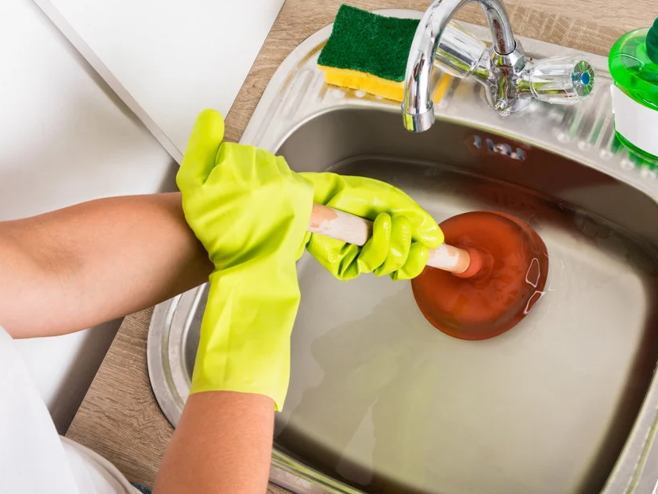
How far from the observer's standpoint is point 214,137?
575 millimetres

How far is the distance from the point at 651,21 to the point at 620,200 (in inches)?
8.9

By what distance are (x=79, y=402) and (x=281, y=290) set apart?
0.44 metres

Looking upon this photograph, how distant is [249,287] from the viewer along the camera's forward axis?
1.85 feet

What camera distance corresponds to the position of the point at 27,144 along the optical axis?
0.66 meters

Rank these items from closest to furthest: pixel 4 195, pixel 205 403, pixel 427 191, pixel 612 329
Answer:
pixel 205 403
pixel 4 195
pixel 612 329
pixel 427 191

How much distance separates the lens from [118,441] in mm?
699

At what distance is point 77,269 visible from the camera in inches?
21.3

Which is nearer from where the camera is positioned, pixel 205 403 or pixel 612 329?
pixel 205 403

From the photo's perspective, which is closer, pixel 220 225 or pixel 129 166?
pixel 220 225

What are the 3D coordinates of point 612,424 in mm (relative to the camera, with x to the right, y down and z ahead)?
(351, 220, 716)

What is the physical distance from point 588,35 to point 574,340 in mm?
399

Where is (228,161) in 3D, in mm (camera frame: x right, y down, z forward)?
(-96, -82, 563)

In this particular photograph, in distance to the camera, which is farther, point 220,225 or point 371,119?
point 371,119

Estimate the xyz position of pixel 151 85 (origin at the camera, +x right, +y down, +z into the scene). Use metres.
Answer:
(-0.23, -0.21, 0.75)

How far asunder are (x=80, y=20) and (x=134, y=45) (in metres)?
0.08

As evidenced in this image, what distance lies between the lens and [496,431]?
2.52 feet

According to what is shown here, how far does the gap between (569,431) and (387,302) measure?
303 millimetres

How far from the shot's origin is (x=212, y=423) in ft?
1.64

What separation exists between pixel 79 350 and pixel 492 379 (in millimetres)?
572

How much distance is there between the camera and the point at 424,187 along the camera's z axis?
932 millimetres

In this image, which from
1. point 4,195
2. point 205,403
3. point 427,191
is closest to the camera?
point 205,403

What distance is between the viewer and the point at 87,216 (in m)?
0.56
